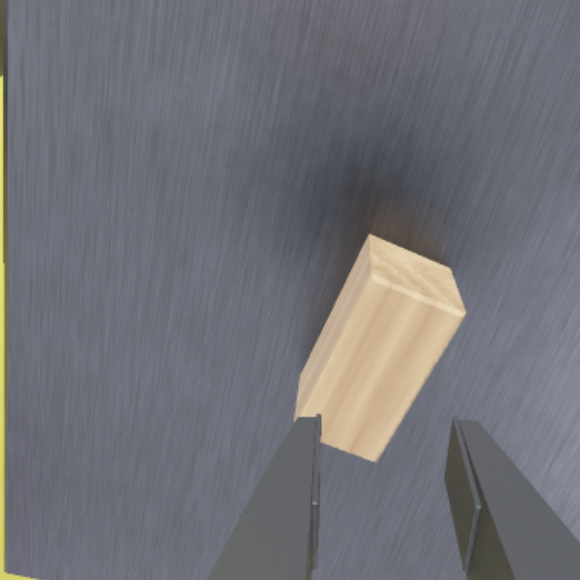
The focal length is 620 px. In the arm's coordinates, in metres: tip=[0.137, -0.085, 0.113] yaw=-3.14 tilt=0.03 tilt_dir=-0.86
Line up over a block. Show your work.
Block: pixel (379, 346)
Where the gripper would land: (380, 388)
Offset right in the picture ≈ -0.001 m
Offset up in the picture ≈ 0.011 m
Picture right, in the arm's axes = (cos(yaw), sin(yaw)) = (cos(-3.14), sin(-3.14)) = (-1.000, -0.002)
Picture up, in the arm's axes = (-sin(yaw), cos(yaw)) = (0.002, -1.000)
Move = offset right × picture right + offset up × picture up = -0.001 × (-1.000, -0.002) + 0.011 × (0.002, -1.000) = (0.001, -0.011) m
Goal = tip + move = (0.137, -0.085) + (0.001, -0.011) = (0.138, -0.096) m
Distance to move = √(0.001² + (-0.011)²) = 0.011 m
Already lined up (within 0.02 m)? 0.011 < 0.02, so yes
